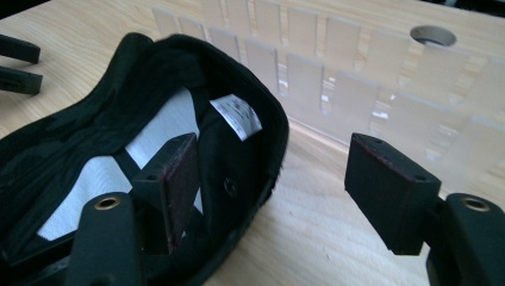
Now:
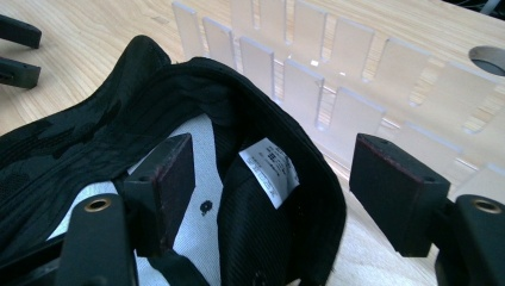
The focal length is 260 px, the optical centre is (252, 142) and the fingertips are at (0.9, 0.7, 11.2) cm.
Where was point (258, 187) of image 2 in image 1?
[226, 124]
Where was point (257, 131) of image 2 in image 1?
[225, 89]
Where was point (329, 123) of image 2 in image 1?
[288, 88]
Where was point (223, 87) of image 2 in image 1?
[195, 55]
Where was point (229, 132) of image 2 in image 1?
[203, 93]
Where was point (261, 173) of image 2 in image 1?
[228, 115]
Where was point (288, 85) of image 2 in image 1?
[251, 60]
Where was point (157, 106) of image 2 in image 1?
[146, 86]
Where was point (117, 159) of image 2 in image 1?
[115, 137]
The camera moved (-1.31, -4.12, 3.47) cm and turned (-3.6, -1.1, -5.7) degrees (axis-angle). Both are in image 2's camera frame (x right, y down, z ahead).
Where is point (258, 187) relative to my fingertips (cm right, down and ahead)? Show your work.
Same point in image 1: (226, 124)
Lens distortion: small
With the camera's turn undone = (226, 124) rotated by (3.6, 1.1, 5.7) degrees = (234, 105)
Disparity in y = 105 - 187 = -82 px
Pixels from centre = 105 - 142 = -37 px
Depth = (focal length · move down - pixels from centre · move ahead) / disparity = (260 · (-4.12) - (-37) · 3.47) / (-82) = (-1071.2 - (-128.39)) / (-82) = -942.81 / (-82) = 11.5 cm
Right of the camera = (x - centre x) · depth / focal length = (258 - 252) · 11.5 / 260 = 0.3 cm
Down from the camera = (y - centre y) · depth / focal length = (187 - 142) · 11.5 / 260 = 2.0 cm
From the fingertips = (right, down, depth) - fingertips = (0.3, 2.0, 11.5) - (0.9, 0.7, 11.2) = (-0.6, 1.3, 0.3) cm
If I closed now, would that point be between the fingertips? maybe
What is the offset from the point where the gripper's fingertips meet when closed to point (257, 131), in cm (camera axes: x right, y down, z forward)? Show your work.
Same point in image 1: (225, 89)
Lens distortion: small
With the camera's turn undone = (225, 89) rotated by (3.6, 1.1, 5.7) degrees = (236, 70)
Disparity in y = 70 - 131 = -61 px
Pixels from centre = 70 - 142 = -72 px
Depth = (focal length · move down - pixels from centre · move ahead) / disparity = (260 · (-4.12) - (-72) · 3.47) / (-61) = (-1071.2 - (-249.84)) / (-61) = -821.36 / (-61) = 13.5 cm
Right of the camera = (x - centre x) · depth / focal length = (257 - 252) · 13.5 / 260 = 0.3 cm
Down from the camera = (y - centre y) · depth / focal length = (131 - 142) · 13.5 / 260 = -0.6 cm
From the fingertips = (right, down, depth) - fingertips = (0.3, -0.6, 13.5) - (0.9, 0.7, 11.2) = (-0.6, -1.3, 2.3) cm
If I closed now, would that point be between the fingertips? no
